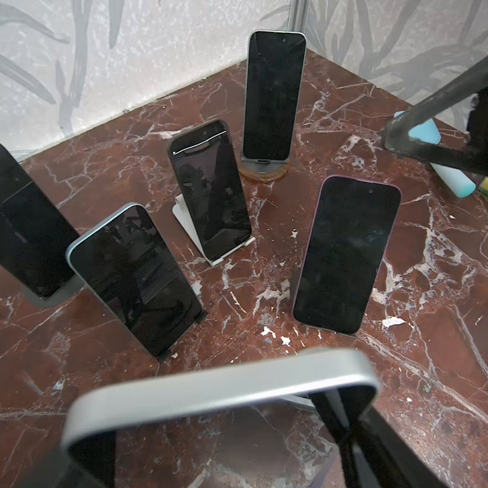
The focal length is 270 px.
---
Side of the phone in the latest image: right.
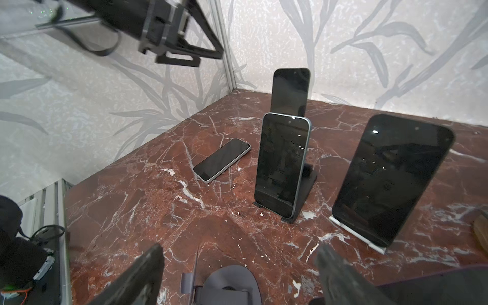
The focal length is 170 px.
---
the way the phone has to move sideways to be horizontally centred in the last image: left.
